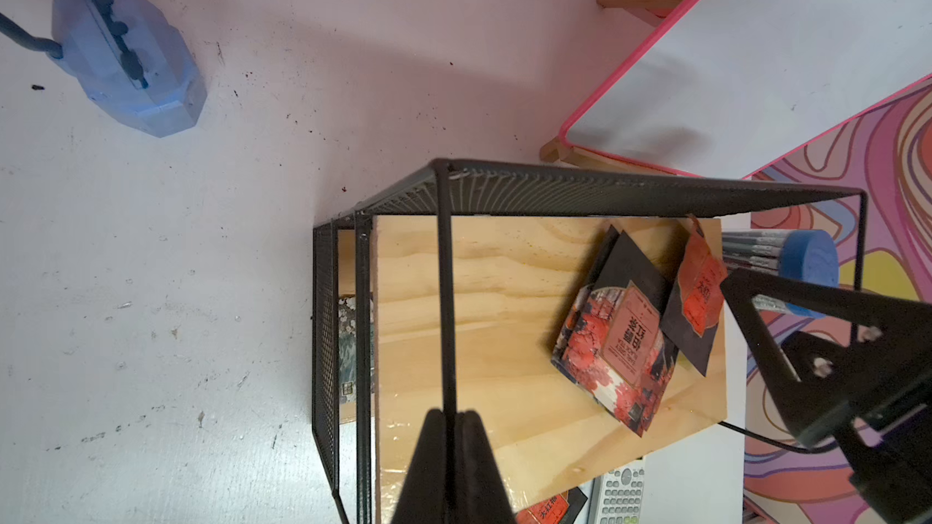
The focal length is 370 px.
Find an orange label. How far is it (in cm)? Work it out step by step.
Position in the image: (635, 323)
Endpoints: (617, 372), (646, 297)
Apparent span = sqrt((646 - 617)^2 + (372 - 297)^2) = 80 px
True span: about 5.0 cm
Depth = focal length * true span / apparent span = 370 * 5.0 / 80 = 23.1 cm
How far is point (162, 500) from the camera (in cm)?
26.0
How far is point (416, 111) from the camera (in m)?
0.354
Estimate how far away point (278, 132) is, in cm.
29.9
